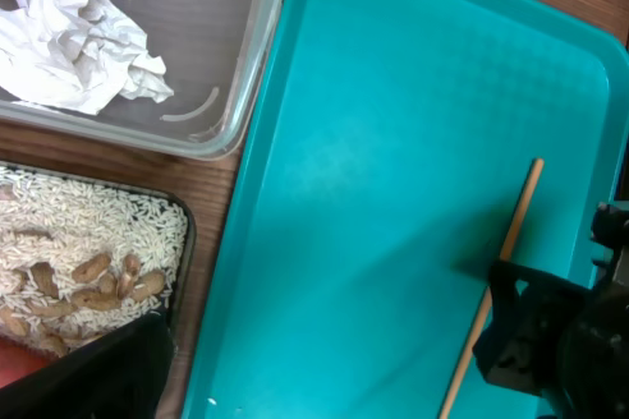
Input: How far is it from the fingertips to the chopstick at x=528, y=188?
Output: 28.4 centimeters away.
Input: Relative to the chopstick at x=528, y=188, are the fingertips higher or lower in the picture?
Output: In the picture, the fingertips appear lower than the chopstick at x=528, y=188.
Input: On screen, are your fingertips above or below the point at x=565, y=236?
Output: The fingertips appear below the point at x=565, y=236 in the image.
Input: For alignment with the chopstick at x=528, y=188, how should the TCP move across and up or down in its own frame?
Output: Move the gripper 13.2 centimeters to the right and 7.8 centimeters down.
